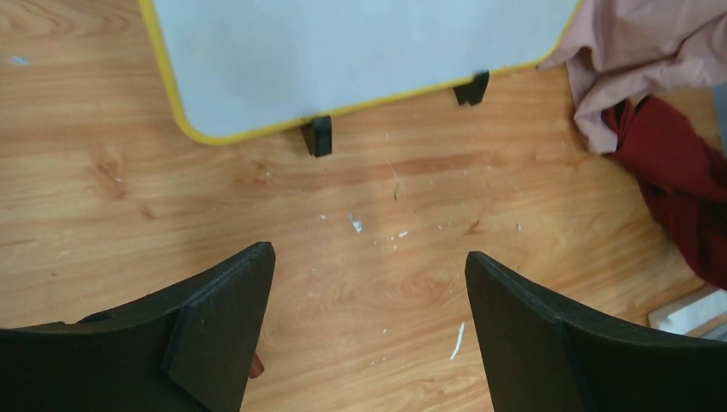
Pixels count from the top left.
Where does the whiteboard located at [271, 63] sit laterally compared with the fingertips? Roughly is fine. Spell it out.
Left by six centimetres.

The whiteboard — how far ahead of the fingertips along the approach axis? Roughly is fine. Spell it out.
Eleven centimetres.

